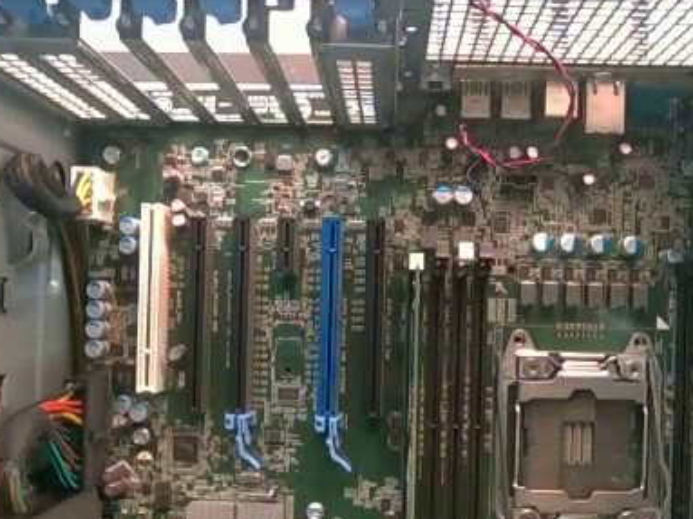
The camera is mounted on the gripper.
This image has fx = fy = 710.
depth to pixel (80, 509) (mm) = 291
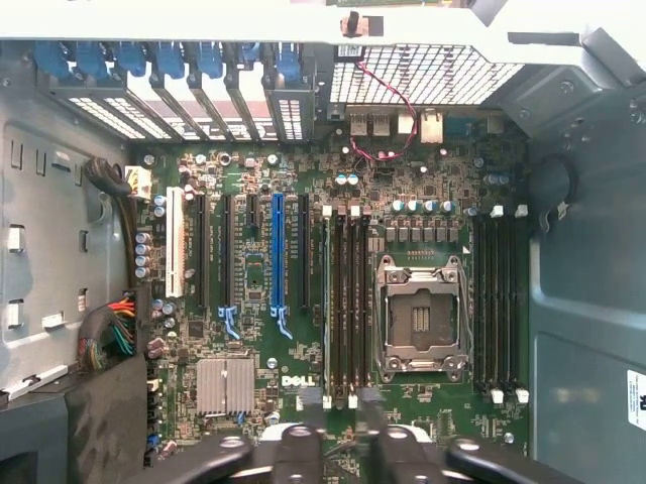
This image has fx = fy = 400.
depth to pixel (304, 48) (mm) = 213
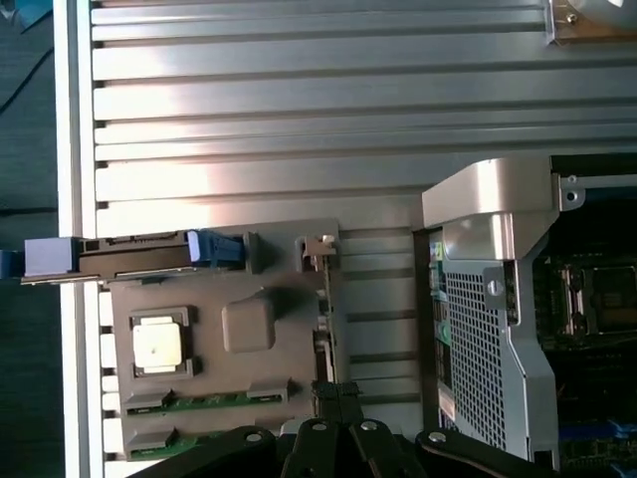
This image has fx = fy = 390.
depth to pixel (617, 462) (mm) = 356
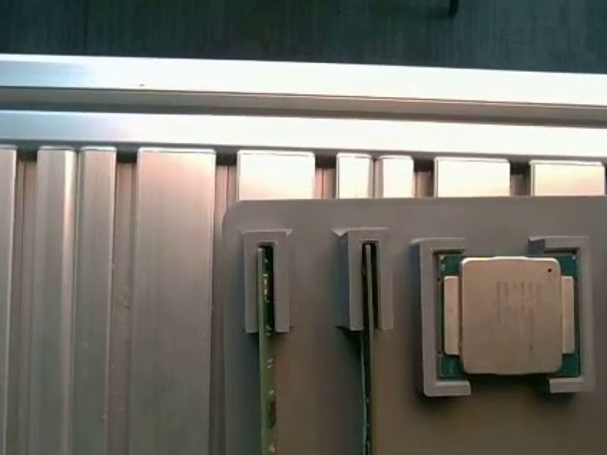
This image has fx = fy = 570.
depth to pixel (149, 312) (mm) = 220
